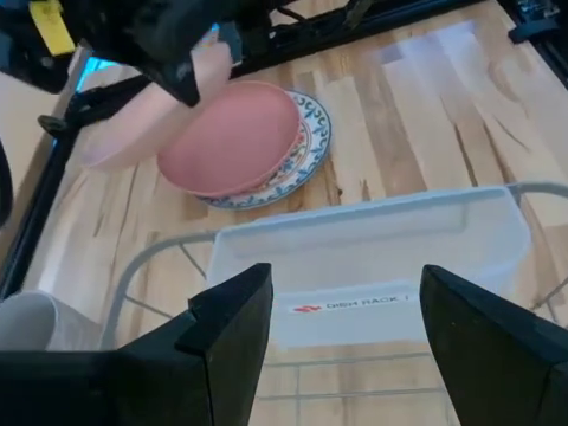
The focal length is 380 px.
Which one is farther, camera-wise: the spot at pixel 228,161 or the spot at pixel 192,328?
the spot at pixel 228,161
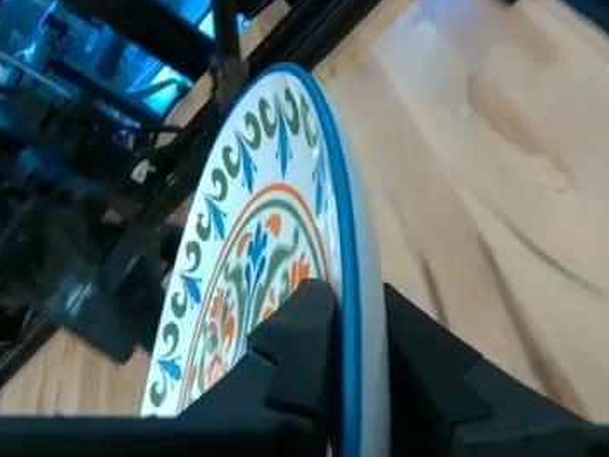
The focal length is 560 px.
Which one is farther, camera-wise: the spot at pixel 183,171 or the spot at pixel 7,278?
the spot at pixel 183,171
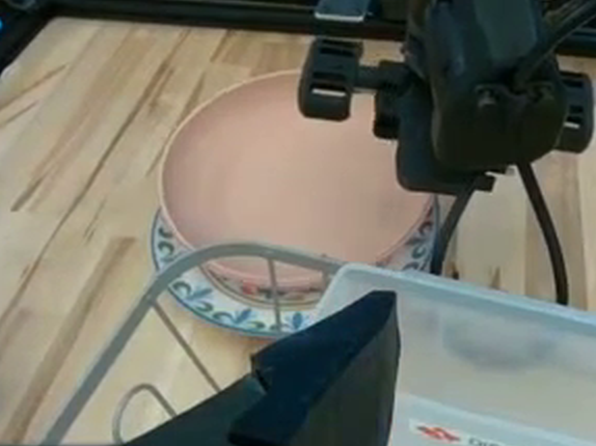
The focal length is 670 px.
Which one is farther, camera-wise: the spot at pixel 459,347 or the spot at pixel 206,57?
the spot at pixel 206,57
